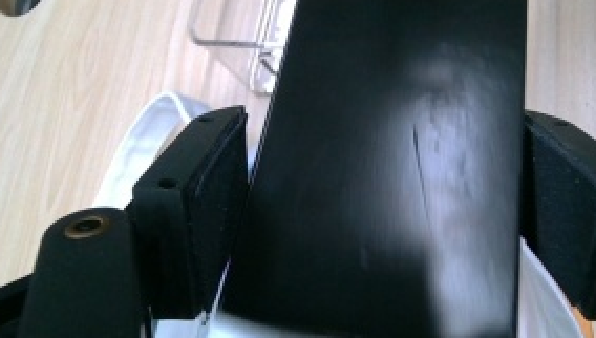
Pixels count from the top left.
What's the distance from my viewpoint to point <531, 217> in metres? Reply in plain English. -> The distance from the camera to point <531, 217> is 0.091 m.
What is the depth value of the bar at <395, 99> in metres? Reply in plain English. -> In this image, the depth of the bar at <395, 99> is roughly 0.091 m.
Determine whether point <498, 309> is positioned at a distance of less than 0.2 m from the camera. (Y/N) -> Y
How far does the camera sit from point <43, 28> in metres? Reply in plain English. -> The image puts point <43, 28> at a depth of 0.368 m.
Let me know the depth of point <24, 271>. I need it in metres. Reply in plain English. -> As far as I can tell, point <24, 271> is 0.328 m from the camera.
What depth would a depth sensor at the camera report for point <385, 40> in metres? Reply in plain English. -> Measured from the camera, point <385, 40> is 0.094 m away.
Judge whether point <414, 332> lies more than 0.038 m away from the camera. (Y/N) -> Y
